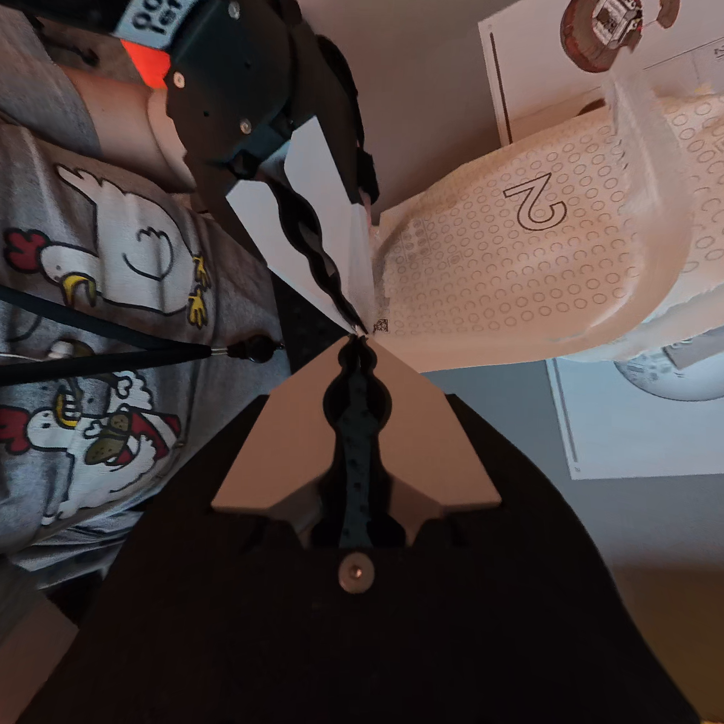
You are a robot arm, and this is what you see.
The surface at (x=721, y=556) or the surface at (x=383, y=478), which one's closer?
the surface at (x=383, y=478)
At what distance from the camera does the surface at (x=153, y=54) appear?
0.940 m
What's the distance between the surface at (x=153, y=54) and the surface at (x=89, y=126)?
1.047 m
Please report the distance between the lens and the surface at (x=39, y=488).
0.228 m
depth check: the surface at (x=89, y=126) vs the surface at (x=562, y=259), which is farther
the surface at (x=89, y=126)
